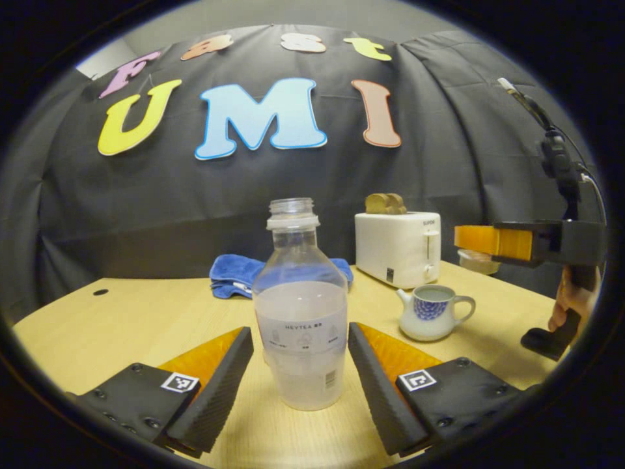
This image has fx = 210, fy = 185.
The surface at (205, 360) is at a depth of 0.084 metres.
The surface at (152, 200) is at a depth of 0.494 metres.
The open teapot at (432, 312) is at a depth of 0.218 metres.
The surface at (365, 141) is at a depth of 0.547 metres.
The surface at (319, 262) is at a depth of 0.124 metres.
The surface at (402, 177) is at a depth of 0.571 metres.
